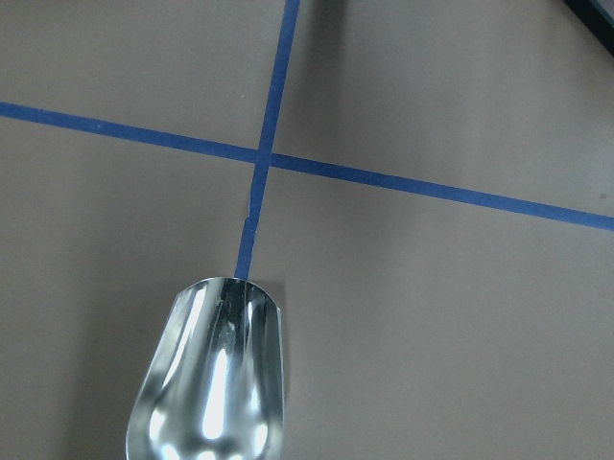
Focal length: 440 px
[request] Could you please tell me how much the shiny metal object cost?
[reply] I'm afraid the photo doesn't show what it cost, so I can't tell.
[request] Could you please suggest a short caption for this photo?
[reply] Shiny metal object on a blue-lined surface
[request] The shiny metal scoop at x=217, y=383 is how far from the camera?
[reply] The shiny metal scoop at x=217, y=383 sits about 0.290m away.
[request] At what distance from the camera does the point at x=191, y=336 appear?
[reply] Estimated at 0.298m.
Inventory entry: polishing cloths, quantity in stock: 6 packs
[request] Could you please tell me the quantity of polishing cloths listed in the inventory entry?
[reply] 6 packs
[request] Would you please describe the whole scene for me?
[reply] A plain greyish surface is crossed by two blue lines that meet in the upper part of the view. A shiny, rounded metal object is at the bottom, left of centre, and part of something dark shows in the top right corner.
